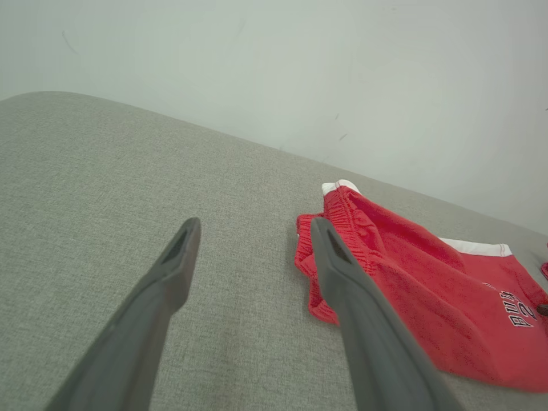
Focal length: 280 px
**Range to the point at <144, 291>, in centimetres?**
approx. 7.0 cm

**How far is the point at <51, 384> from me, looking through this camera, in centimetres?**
approx. 12.7 cm

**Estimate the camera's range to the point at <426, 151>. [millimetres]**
approx. 611 mm

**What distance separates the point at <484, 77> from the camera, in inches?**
approx. 20.7 in

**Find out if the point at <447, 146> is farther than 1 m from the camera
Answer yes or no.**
no

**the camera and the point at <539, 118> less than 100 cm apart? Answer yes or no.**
yes

